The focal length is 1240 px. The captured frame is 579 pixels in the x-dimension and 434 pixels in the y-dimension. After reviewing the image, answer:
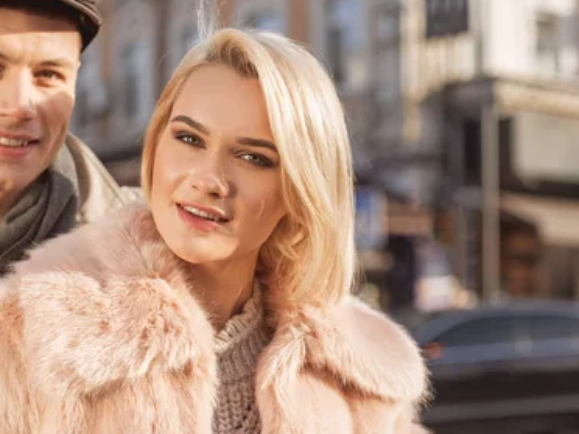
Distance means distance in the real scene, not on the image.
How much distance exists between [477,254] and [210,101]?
18928mm

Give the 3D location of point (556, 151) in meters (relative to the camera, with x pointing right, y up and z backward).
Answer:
(4.67, 1.14, -21.99)

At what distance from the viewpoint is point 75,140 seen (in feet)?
9.10

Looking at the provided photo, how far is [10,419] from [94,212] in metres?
0.75

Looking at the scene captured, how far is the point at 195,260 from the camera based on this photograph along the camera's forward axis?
7.06ft

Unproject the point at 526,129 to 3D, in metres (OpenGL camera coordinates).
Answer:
(4.06, 1.49, -21.46)

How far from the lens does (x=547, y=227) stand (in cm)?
2063

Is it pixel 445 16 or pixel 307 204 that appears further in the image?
pixel 445 16

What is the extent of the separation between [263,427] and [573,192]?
68.8ft

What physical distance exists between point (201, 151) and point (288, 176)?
158mm

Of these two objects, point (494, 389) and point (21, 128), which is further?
point (494, 389)

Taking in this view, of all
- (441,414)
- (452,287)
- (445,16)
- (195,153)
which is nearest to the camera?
(195,153)

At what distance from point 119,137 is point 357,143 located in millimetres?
22157

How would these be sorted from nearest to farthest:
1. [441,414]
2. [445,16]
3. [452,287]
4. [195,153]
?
[195,153]
[441,414]
[445,16]
[452,287]

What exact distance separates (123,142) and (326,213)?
2234cm

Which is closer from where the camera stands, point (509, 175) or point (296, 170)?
point (296, 170)

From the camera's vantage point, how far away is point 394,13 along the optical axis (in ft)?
68.6

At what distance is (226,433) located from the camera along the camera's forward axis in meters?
2.22

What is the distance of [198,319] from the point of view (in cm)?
215

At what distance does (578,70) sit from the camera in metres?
23.2

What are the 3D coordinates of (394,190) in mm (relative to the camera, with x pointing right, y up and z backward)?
(1737, 437, -20658)

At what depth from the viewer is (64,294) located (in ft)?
6.74

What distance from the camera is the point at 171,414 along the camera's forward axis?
6.77 ft
